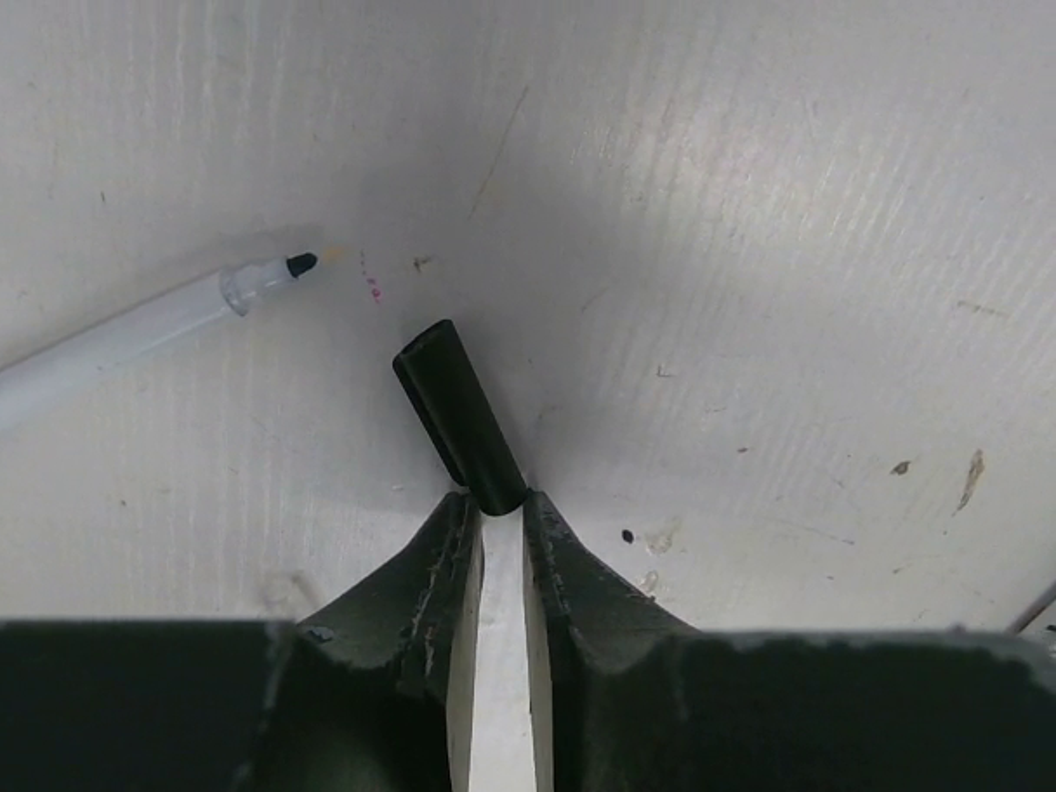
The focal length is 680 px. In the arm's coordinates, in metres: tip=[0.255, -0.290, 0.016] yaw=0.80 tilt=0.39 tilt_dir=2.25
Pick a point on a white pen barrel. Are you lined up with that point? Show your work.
White pen barrel: at (32, 386)
Where the gripper would land: (501, 506)
Offset right in the image ≈ -0.093 m
Offset up in the image ≈ 0.031 m
Image right, in the arm's axes = (cos(yaw), sin(yaw)) = (cos(0.80), sin(0.80)) = (0.697, 0.717)
Image up, in the arm's axes = (-sin(yaw), cos(yaw)) = (-0.717, 0.697)
Move = offset right × image right + offset up × image up = -0.093 × (0.697, 0.717) + 0.031 × (-0.717, 0.697) = (-0.087, -0.045) m
New position = tip + move = (0.255, -0.290) + (-0.087, -0.045) = (0.168, -0.335) m
Length of the move = √((-0.087)² + (-0.045)²) = 0.098 m
Lined up (within 0.02 m)? 0.098 ≥ 0.02, so no
